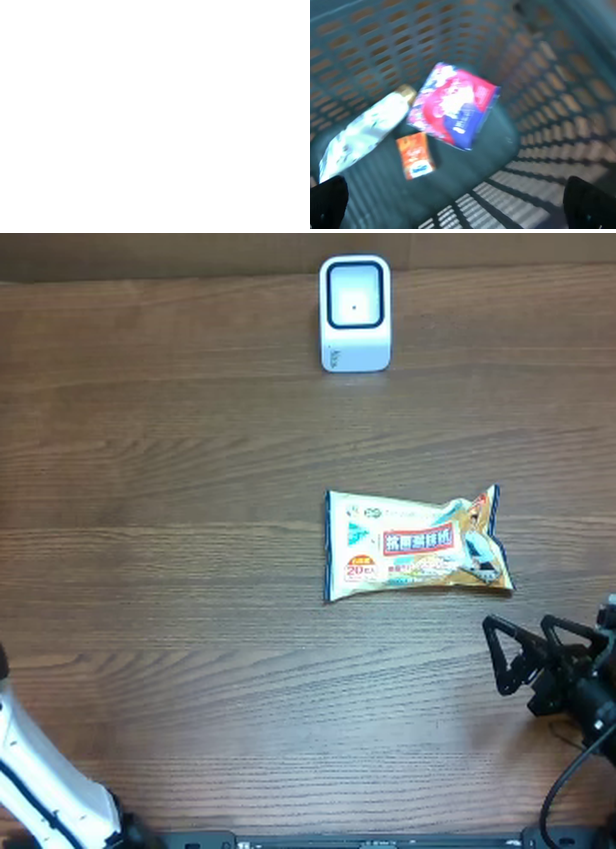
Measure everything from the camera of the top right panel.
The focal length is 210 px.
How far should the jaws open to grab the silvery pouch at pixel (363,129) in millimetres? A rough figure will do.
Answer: 58
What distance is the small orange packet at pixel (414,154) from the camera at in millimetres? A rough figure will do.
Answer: 359
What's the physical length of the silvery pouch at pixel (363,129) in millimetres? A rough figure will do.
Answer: 207
